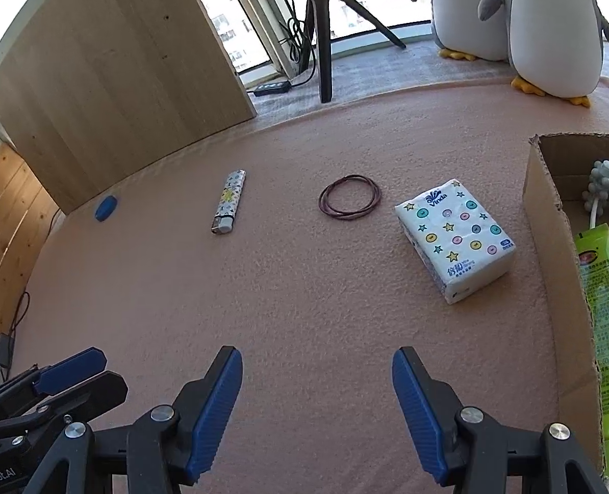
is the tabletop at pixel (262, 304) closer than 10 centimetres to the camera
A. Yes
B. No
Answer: B.
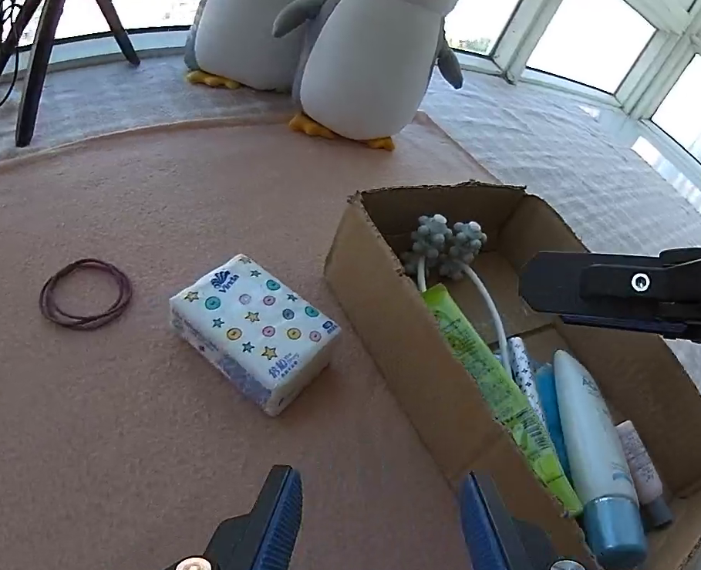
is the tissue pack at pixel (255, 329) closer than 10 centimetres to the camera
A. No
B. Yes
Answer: A.
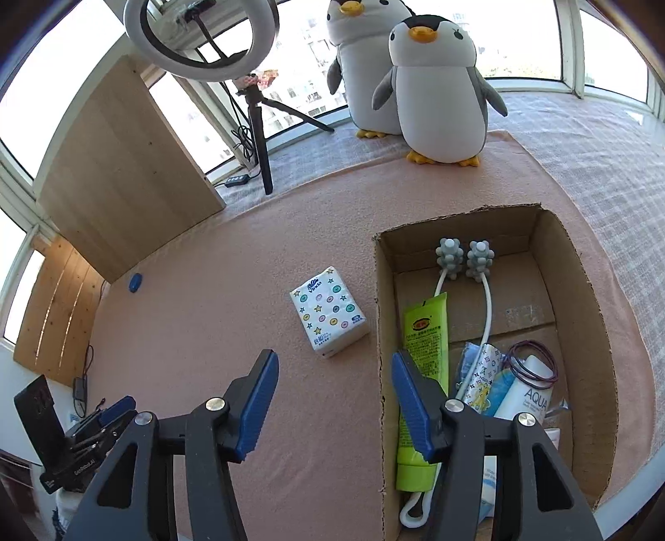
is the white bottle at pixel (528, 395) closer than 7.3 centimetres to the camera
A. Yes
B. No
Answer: B.
